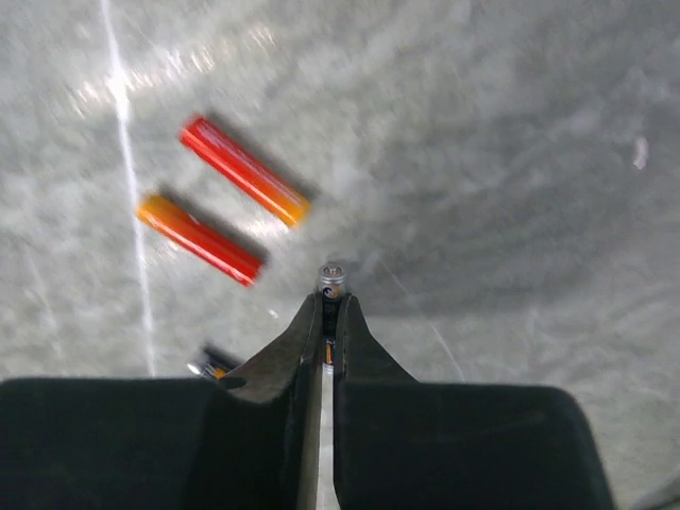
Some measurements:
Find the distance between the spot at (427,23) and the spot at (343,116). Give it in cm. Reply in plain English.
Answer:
Approximately 3.3 cm.
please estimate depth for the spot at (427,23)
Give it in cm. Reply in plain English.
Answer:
The spot at (427,23) sits about 11.0 cm away.
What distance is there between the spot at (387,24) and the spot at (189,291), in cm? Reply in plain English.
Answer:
Somewhere around 11.1 cm.
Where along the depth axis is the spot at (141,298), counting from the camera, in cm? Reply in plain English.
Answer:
The spot at (141,298) sits about 15.7 cm away.
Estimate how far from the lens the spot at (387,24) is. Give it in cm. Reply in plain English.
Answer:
Maybe 11.1 cm.
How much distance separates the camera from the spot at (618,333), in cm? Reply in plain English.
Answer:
The depth is 15.0 cm.
